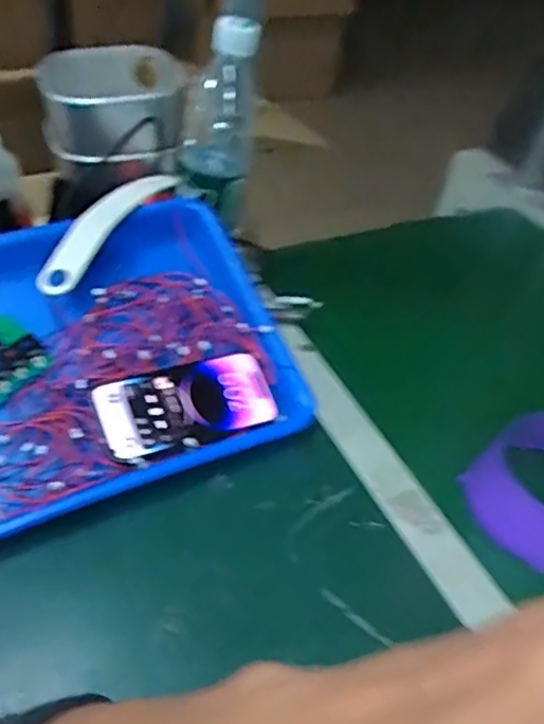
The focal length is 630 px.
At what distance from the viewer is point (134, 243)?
0.58 metres

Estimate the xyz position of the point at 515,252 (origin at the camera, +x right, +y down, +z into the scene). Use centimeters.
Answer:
(31.7, -13.6, 91.2)

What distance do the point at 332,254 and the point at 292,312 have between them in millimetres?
179

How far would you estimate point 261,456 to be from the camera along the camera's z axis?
1.643ft

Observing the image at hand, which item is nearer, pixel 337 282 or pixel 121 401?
pixel 121 401

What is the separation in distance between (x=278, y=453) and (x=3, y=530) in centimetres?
21.8

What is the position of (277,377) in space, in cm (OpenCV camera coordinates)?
(0.4, 1.5, 54.3)

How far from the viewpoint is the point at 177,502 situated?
47.0cm

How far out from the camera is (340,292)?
2.502ft

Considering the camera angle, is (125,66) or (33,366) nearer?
(33,366)

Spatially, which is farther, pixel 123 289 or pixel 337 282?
pixel 337 282

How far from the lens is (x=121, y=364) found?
0.53 metres

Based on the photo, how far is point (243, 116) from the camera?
23.84 inches

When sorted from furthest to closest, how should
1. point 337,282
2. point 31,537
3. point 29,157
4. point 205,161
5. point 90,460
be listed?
point 29,157, point 337,282, point 205,161, point 90,460, point 31,537

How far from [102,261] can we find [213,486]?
218 millimetres

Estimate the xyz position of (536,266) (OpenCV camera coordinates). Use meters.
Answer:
(0.348, -0.119, 0.922)

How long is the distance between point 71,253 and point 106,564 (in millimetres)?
260

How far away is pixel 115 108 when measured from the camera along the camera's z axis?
26.29 inches

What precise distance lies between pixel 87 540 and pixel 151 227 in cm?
28.6

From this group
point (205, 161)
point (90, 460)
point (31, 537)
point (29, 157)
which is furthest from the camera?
point (29, 157)

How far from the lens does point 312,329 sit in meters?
0.74

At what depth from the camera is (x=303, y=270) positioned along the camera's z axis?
29.67 inches

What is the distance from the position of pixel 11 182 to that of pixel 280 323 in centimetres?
33.7
